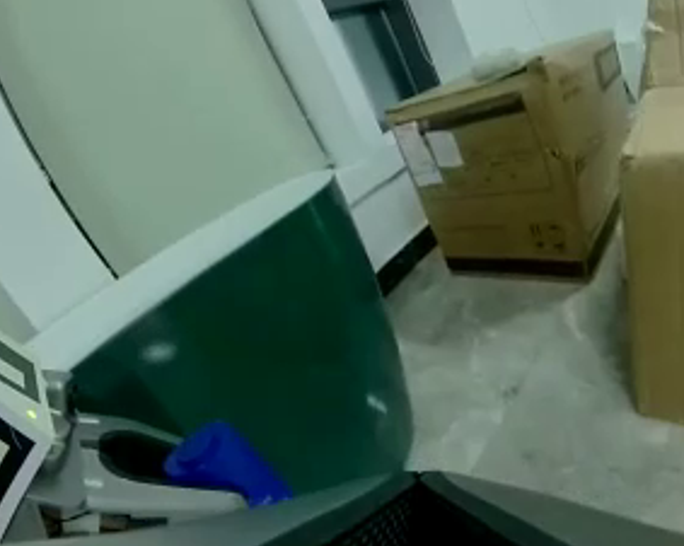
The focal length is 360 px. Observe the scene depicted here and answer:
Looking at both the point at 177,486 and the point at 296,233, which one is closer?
the point at 177,486

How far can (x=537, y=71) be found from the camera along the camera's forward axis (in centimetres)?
57.9

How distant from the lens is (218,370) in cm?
34.0

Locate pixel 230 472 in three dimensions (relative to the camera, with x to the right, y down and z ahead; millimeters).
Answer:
(-72, 119, 208)

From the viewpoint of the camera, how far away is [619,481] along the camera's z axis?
0.382 meters

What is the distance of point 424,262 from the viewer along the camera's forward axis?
1.285 meters

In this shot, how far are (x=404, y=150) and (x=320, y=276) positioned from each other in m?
0.622

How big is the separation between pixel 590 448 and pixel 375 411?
1.160 feet

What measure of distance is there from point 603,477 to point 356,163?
1.085m

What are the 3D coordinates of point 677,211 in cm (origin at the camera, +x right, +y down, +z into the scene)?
(31.4, -6.7, 25.7)

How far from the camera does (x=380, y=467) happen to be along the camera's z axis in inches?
21.27

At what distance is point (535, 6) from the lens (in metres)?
1.784

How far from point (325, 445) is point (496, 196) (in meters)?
0.669

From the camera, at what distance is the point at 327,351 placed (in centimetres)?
44.8

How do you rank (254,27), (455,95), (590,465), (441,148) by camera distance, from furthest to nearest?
(254,27), (441,148), (455,95), (590,465)

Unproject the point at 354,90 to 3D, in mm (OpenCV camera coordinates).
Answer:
(22, -573, 1105)

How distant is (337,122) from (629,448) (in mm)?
1157

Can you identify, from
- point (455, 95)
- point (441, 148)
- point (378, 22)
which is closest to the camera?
point (455, 95)

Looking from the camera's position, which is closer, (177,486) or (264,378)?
(177,486)

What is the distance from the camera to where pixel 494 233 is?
2.905 feet

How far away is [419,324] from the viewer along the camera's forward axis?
0.987 m

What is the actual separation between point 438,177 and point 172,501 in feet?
2.919

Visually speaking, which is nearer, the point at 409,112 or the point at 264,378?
the point at 264,378
